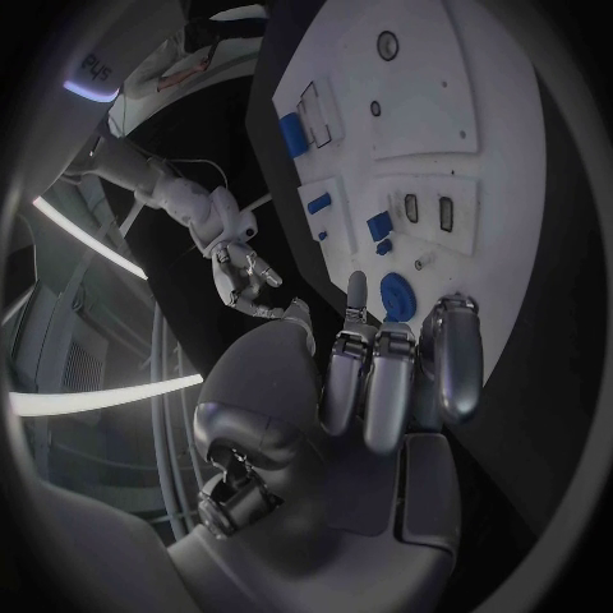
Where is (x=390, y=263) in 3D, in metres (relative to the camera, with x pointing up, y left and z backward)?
(0.053, -0.120, -0.238)

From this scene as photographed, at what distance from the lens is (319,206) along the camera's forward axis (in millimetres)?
270

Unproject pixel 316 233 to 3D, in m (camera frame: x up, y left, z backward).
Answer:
(0.141, -0.017, -0.394)

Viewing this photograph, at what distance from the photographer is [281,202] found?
1.862ft

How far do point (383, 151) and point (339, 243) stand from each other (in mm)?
187

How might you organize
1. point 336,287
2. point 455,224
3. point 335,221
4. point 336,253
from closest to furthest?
point 455,224, point 335,221, point 336,253, point 336,287

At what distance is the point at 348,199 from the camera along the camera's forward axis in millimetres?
245

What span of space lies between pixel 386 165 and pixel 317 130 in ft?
0.364

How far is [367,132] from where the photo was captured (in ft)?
0.481

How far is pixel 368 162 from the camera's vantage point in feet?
0.567

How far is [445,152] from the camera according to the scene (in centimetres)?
8.6

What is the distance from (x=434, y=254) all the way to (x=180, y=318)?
144.7 centimetres

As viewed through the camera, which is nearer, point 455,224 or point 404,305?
point 455,224

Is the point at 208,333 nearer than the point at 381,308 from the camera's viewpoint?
No

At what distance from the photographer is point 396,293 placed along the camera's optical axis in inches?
9.31

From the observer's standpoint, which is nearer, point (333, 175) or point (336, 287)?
point (333, 175)

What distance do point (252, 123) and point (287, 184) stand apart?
0.222 metres

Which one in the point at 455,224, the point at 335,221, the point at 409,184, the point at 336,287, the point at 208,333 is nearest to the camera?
the point at 455,224

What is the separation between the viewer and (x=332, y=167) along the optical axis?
238 millimetres

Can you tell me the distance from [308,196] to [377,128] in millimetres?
221

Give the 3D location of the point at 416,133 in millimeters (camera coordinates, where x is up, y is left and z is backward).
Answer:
(113, -87, -97)

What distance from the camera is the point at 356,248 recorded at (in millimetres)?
294

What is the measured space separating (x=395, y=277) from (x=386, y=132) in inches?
6.12
